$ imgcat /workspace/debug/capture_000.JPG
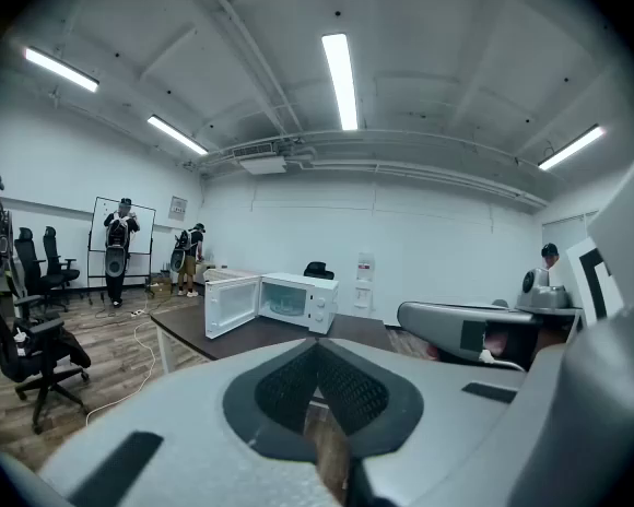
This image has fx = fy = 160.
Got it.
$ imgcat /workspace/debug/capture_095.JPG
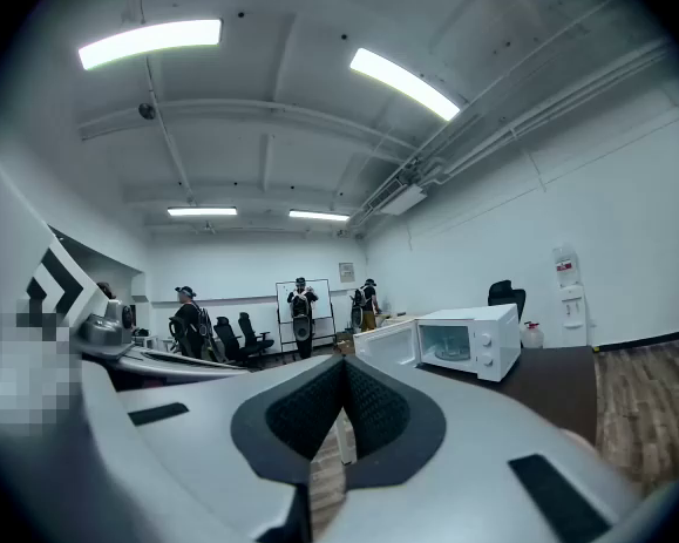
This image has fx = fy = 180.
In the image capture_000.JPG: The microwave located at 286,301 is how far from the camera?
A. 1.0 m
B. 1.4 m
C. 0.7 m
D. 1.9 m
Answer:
A.
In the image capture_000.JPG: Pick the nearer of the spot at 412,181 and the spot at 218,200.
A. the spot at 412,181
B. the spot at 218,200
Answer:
A.
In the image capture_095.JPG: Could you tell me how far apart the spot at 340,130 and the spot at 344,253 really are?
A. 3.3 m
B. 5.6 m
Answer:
A.
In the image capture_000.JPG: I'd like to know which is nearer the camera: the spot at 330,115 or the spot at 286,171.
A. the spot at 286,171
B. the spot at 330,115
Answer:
B.
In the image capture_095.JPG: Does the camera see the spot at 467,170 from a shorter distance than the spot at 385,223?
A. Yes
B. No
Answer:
A.
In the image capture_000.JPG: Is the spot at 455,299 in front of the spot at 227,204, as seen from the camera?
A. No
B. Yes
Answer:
B.
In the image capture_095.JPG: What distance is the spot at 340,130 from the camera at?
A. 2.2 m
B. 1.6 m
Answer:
A.
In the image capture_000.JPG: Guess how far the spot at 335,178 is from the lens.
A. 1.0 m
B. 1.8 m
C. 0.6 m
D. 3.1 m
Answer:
D.
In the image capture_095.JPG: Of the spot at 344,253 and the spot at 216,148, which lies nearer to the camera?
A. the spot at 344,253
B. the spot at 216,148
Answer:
B.
